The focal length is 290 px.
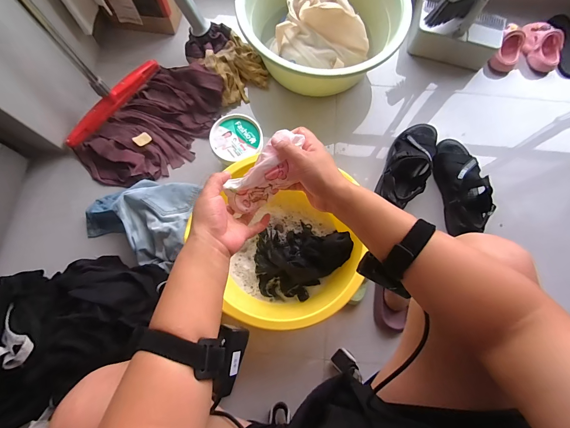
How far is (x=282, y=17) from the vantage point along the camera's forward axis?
3.107 feet

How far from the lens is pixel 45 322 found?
64.1 cm

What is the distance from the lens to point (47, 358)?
22.50 inches

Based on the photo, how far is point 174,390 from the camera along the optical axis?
252 millimetres

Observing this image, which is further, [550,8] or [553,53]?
[550,8]

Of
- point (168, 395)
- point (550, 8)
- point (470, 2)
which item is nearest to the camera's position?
point (168, 395)

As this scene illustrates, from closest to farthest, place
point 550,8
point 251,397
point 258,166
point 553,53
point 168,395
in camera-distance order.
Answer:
point 168,395 → point 258,166 → point 251,397 → point 553,53 → point 550,8

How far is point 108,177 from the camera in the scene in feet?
2.71

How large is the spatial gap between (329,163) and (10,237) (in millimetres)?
882

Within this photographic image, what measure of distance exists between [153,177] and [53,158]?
1.009 feet

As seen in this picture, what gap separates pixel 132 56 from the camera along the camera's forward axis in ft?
3.35

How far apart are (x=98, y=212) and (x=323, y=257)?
602 millimetres

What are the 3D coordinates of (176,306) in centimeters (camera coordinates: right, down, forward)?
(-10.7, 9.1, 29.0)

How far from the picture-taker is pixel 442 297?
0.963 feet

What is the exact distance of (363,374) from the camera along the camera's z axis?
71.6 cm

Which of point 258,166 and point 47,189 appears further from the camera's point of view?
point 47,189

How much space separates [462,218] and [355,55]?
546mm

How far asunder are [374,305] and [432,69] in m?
0.85

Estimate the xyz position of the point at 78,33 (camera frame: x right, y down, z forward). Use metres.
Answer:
(-0.605, -0.527, 0.861)

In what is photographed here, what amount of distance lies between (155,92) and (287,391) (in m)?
0.90

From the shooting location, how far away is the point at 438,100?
1.17 meters

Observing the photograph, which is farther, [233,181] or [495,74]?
[495,74]

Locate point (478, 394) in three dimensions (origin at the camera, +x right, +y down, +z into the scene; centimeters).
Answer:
(21.7, 20.3, 33.1)
